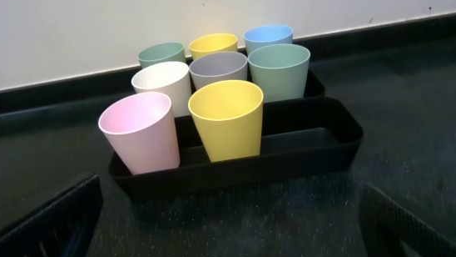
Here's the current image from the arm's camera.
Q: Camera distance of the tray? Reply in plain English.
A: That's 26 cm.
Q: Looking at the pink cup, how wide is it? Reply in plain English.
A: 7 cm wide.
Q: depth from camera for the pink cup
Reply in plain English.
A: 26 cm or so.
